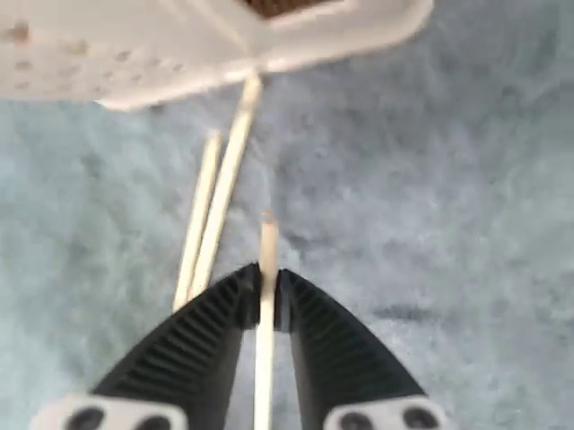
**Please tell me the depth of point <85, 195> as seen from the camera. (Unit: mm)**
197

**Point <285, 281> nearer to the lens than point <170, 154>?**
Yes.

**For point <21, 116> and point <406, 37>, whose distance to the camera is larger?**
point <21, 116>

